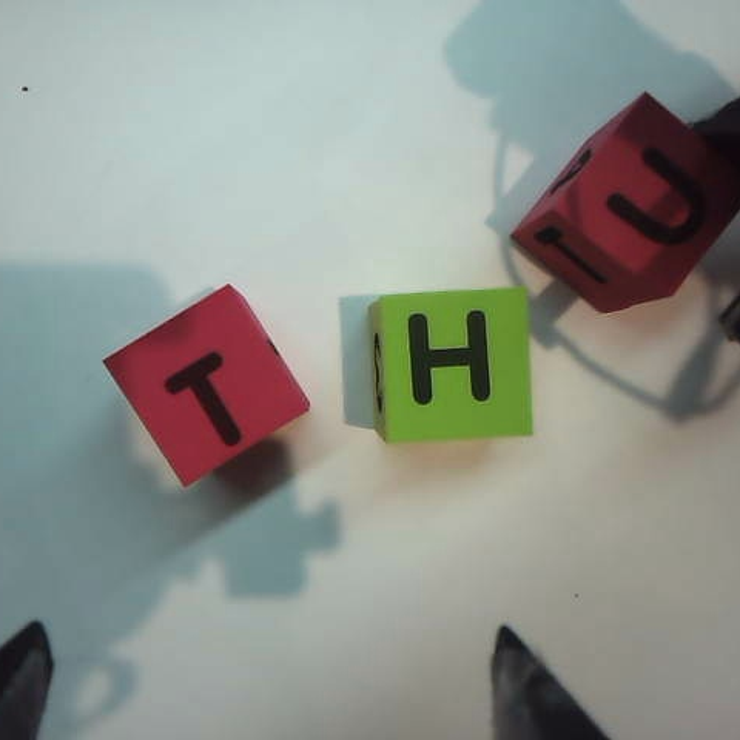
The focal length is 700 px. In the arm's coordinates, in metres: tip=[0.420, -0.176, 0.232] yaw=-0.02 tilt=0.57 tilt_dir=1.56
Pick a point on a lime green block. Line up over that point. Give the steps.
Lime green block: at (452, 350)
Going straight down, the gripper lands at: (316, 493)
Error right in the image ≈ 0.047 m
Error up in the image ≈ 0.055 m
Image right, in the arm's axes = (cos(yaw), sin(yaw)) = (cos(-0.02), sin(-0.02)) = (1.000, -0.020)
Image up, in the arm's axes = (-sin(yaw), cos(yaw)) = (0.020, 1.000)
Move = error right × image right + error up × image up = 0.047 × (1.000, -0.020) + 0.055 × (0.020, 1.000) = (0.048, 0.054) m
Goal = tip + move = (0.420, -0.176) + (0.048, 0.054) = (0.468, -0.122) m
Distance to move = √(0.048² + 0.054²) = 0.072 m
Already lined up (within 0.02 m)? 0.072 ≥ 0.02, so no
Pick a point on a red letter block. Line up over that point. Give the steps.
Red letter block: at (643, 199)
Going straight down, the gripper lands at: (316, 493)
Error right in the image ≈ 0.111 m
Error up in the image ≈ 0.108 m
Image right, in the arm's axes = (cos(yaw), sin(yaw)) = (cos(-0.02), sin(-0.02)) = (1.000, -0.020)
Image up, in the arm's axes = (-sin(yaw), cos(yaw)) = (0.020, 1.000)
Move = error right × image right + error up × image up = 0.111 × (1.000, -0.020) + 0.108 × (0.020, 1.000) = (0.113, 0.106) m
Goal = tip + move = (0.420, -0.176) + (0.113, 0.106) = (0.533, -0.070) m
Distance to move = √(0.113² + 0.106²) = 0.155 m
Already lined up (within 0.02 m)? 0.155 ≥ 0.02, so no
